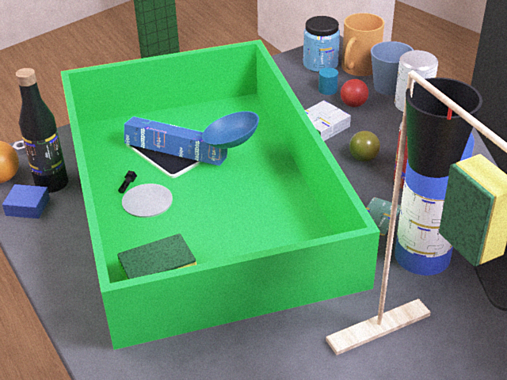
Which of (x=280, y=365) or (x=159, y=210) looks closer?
(x=280, y=365)

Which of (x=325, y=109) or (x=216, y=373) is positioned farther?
(x=325, y=109)

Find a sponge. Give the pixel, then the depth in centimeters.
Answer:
(475, 210), 73.9 centimeters

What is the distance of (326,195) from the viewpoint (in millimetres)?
1264

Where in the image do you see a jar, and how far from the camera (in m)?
[321, 43], 1.614 m

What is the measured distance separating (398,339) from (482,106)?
461 millimetres

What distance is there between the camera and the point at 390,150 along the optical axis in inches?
56.81

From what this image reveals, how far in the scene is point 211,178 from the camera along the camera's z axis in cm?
138.2

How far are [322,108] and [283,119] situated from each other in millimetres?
108

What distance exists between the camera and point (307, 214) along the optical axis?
1.301 metres

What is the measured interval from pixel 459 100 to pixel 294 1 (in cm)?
254.2

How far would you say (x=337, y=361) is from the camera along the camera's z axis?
1.064m

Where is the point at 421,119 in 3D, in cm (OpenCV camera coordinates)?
(18.0, -7.5, 81.4)

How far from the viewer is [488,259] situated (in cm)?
77.3

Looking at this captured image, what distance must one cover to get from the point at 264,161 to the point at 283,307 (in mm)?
366

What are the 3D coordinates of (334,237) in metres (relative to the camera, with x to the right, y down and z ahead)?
(0.116, 0.068, 1.084)

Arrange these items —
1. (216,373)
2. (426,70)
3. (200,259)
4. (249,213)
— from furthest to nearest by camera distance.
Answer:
(426,70) → (249,213) → (200,259) → (216,373)

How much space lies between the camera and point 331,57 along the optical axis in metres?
1.642

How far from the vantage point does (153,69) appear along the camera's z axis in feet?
4.910
